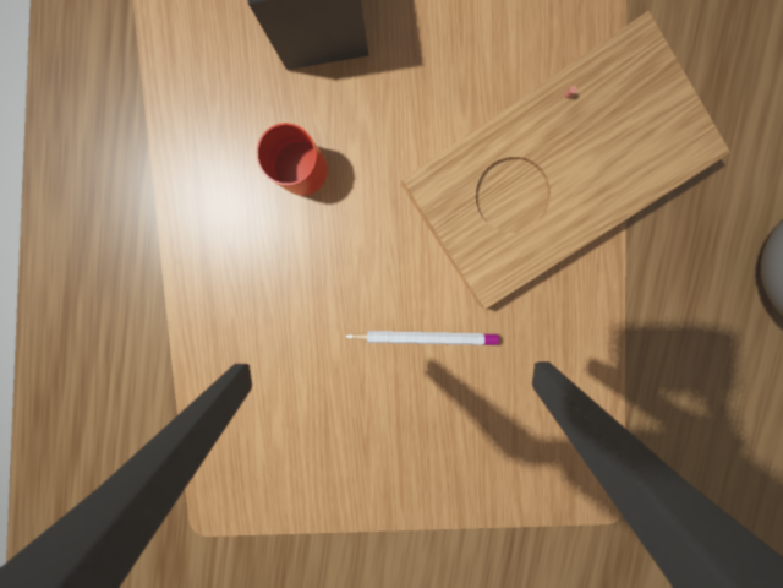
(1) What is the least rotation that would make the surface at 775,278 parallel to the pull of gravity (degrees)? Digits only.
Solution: 19
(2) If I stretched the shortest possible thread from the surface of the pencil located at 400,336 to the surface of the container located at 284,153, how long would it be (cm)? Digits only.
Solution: 10
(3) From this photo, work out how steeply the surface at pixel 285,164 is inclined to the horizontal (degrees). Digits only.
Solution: 0
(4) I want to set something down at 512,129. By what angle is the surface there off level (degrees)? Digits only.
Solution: 0
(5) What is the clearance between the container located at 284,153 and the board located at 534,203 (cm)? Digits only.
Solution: 5
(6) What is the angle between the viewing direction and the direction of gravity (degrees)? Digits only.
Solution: 5
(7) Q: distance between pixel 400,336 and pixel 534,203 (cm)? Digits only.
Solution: 12
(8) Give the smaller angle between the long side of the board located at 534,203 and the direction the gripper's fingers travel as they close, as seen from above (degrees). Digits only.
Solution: 33
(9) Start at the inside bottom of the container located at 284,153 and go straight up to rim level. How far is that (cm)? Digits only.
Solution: 3
